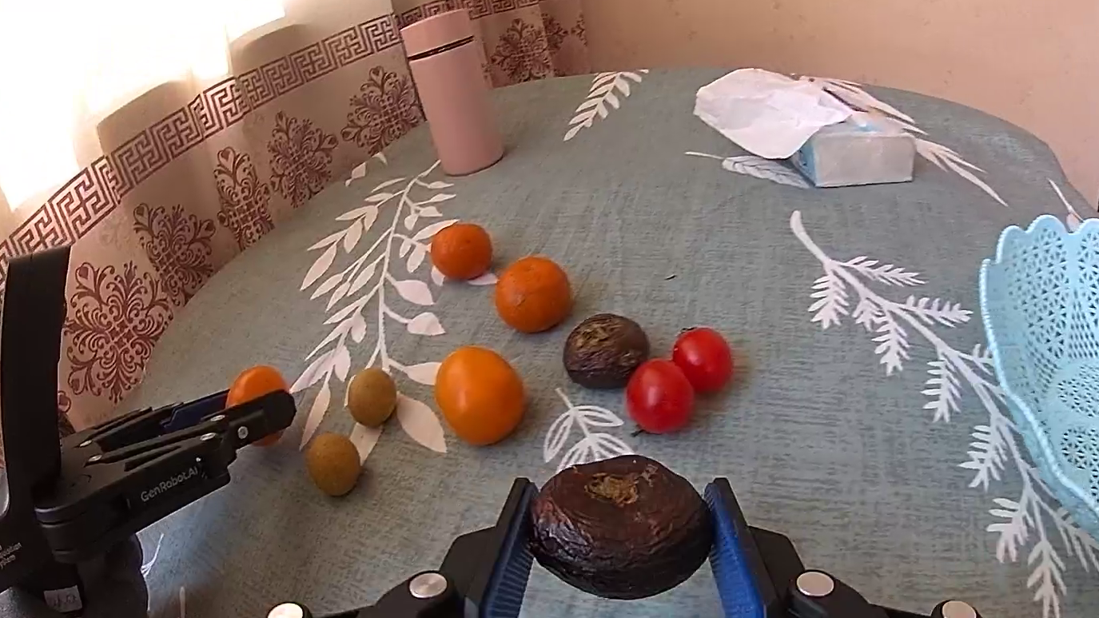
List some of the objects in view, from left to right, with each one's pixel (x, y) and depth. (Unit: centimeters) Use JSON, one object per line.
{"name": "small olive-brown fruit", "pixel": [372, 393], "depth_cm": 21.6}
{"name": "pink thermos bottle", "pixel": [444, 60], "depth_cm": 35.6}
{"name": "red cherry tomato", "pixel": [659, 396], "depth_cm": 18.7}
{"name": "red cherry tomato", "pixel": [702, 354], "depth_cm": 20.2}
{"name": "tissue pack", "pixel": [862, 149], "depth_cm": 30.1}

